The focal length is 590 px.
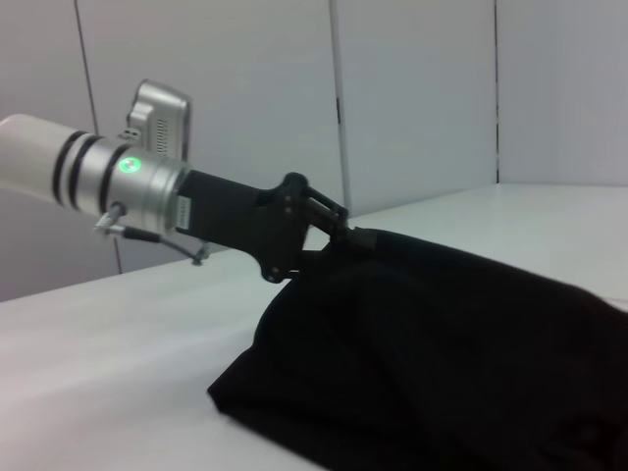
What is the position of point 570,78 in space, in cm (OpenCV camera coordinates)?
(46.3, -29.3, 110.9)

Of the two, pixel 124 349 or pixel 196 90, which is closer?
pixel 124 349

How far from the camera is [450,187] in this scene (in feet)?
4.014

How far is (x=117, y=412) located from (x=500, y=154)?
1.045 m

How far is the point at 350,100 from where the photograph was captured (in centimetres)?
106.8

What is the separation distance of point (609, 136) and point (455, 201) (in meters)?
0.290

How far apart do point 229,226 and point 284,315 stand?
0.079 meters

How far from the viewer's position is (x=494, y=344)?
395mm

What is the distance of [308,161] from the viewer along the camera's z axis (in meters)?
1.047

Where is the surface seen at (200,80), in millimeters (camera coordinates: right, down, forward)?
(-186, -243, 931)

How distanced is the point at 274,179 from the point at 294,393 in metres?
0.662

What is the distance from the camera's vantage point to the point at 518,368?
0.381 m

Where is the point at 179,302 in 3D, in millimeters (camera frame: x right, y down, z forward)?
(-153, 72, 648)

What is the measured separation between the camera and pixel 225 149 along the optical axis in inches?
38.13

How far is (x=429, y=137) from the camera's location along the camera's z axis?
1.172 metres

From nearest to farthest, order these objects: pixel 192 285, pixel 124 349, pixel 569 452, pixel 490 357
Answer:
pixel 569 452 < pixel 490 357 < pixel 124 349 < pixel 192 285

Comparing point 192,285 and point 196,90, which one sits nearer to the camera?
point 192,285

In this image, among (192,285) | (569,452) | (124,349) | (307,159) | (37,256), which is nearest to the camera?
(569,452)

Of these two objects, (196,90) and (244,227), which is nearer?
(244,227)

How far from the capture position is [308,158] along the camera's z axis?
1046 millimetres

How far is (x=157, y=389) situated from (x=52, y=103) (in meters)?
0.597

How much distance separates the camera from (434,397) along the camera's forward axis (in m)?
0.358

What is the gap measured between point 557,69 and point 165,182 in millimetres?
953
